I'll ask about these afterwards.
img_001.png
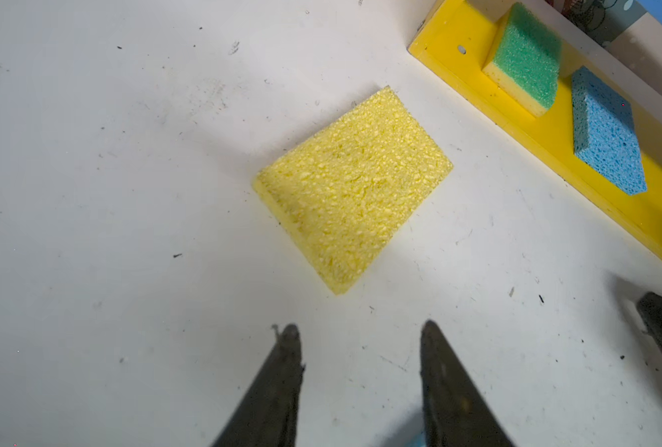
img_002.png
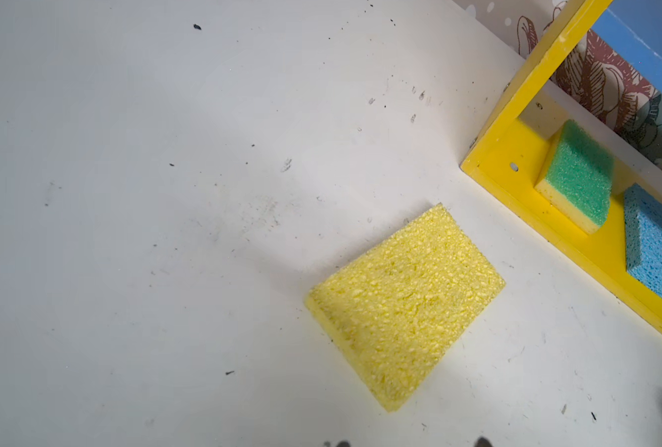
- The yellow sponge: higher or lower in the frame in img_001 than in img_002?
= higher
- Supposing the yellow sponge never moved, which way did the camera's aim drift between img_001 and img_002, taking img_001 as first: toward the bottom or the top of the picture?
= the top
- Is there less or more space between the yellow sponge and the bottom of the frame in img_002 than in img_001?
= less
